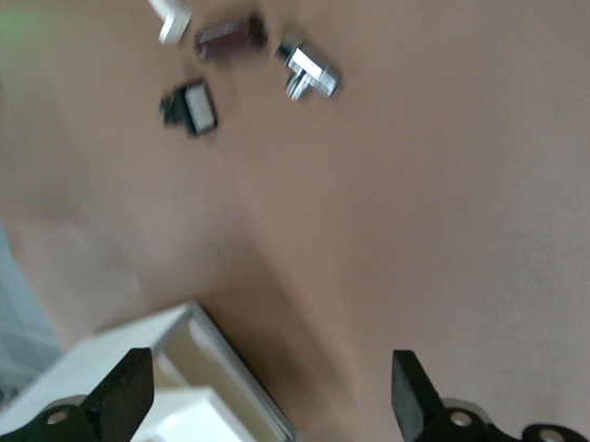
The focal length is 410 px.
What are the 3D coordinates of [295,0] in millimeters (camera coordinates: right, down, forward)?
(0, -181, 334)

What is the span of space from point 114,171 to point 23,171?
0.656 feet

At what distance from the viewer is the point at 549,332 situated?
14.68 inches

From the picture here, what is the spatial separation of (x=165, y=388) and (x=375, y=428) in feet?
0.923

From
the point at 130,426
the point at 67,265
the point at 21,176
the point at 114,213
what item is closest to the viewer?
the point at 130,426

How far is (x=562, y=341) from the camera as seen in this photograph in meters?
0.372

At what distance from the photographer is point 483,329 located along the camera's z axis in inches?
15.86

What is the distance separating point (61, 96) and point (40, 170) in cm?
14.9

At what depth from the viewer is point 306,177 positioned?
0.410m

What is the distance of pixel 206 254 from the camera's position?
1.743 ft

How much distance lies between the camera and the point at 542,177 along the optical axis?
1.035 ft

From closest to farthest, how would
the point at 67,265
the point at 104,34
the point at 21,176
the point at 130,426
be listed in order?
the point at 130,426 → the point at 104,34 → the point at 21,176 → the point at 67,265

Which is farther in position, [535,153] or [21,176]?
[21,176]

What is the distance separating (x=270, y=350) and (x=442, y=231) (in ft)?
1.005

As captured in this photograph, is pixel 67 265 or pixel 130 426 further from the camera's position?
pixel 67 265

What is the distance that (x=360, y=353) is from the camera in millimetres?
492

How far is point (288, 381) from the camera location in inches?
22.92

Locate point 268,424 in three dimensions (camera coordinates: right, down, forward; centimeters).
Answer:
(-3.9, 30.3, 61.4)

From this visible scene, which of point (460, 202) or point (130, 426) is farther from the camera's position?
point (460, 202)

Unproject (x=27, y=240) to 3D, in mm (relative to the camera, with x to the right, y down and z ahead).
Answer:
(-470, 34, 722)

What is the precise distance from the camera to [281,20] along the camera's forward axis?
34.7 centimetres

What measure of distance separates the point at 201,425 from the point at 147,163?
0.988ft

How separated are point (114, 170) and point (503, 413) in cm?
54.3
